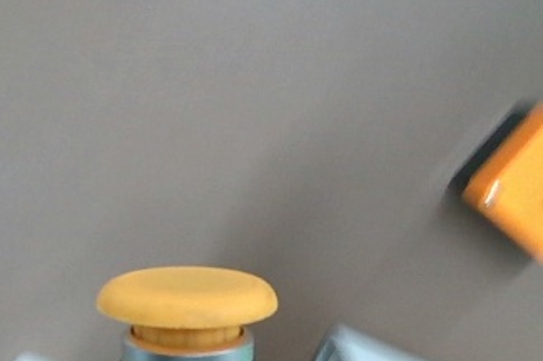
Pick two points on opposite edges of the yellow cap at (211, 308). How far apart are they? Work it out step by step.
True size ~ 4.0 cm
Edges: (99, 308), (276, 308)
Size in the image = 276 - 99 = 177 px
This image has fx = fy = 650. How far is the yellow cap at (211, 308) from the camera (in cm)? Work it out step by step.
Depth = focal length * true size / size in the image = 650 * 4.0 / 177 = 14.7 cm
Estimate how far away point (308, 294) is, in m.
0.495
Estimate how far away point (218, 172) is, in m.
0.473
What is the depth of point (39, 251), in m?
0.488
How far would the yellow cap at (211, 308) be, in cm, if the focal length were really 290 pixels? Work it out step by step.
Depth = focal length * true size / size in the image = 290 * 4.0 / 177 = 6.6 cm
